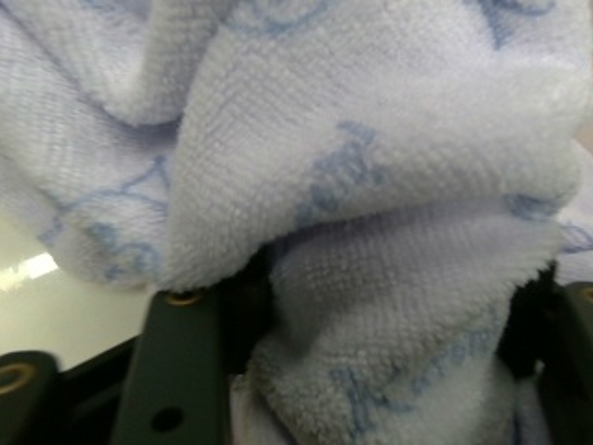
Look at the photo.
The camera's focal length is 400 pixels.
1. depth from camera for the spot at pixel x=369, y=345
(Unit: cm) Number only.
7.0
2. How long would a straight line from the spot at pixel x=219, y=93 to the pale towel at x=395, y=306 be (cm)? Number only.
4.8
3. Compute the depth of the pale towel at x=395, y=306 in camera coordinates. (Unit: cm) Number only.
7.0
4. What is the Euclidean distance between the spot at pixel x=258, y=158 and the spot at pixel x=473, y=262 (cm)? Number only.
4.1
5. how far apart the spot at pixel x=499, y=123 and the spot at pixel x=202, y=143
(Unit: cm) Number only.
5.0
